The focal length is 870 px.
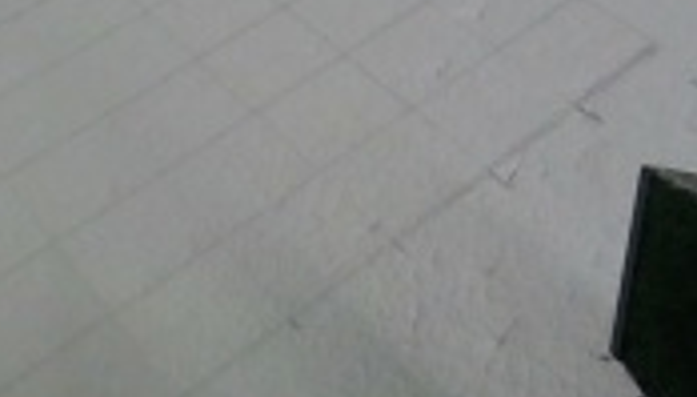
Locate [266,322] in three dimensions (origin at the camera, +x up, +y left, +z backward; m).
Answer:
(-0.021, 0.014, -0.146)

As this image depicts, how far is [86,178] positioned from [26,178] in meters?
0.012

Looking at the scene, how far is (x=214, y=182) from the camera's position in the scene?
0.533 feet

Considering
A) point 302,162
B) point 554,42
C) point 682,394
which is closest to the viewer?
point 682,394

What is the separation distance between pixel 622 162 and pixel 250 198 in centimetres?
6.7

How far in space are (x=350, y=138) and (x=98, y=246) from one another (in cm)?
5.2

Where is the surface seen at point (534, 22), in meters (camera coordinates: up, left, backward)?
(0.036, -0.037, -0.189)

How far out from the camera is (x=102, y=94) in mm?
175

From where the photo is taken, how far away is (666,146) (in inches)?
6.74

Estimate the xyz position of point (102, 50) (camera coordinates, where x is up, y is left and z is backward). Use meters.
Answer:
(0.032, 0.053, -0.182)

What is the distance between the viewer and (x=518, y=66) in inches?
7.15

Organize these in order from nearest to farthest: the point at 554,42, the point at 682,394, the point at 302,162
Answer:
the point at 682,394, the point at 302,162, the point at 554,42

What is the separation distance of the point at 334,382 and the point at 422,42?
78mm

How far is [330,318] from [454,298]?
0.021 meters

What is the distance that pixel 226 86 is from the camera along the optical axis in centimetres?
17.6

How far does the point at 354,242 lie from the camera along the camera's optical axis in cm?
15.6

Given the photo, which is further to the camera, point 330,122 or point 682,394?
point 330,122

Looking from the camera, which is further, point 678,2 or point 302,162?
point 678,2

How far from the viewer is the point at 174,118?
0.562 feet

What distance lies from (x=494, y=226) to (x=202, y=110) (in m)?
0.060

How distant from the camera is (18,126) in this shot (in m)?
0.169

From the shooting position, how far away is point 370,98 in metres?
0.175
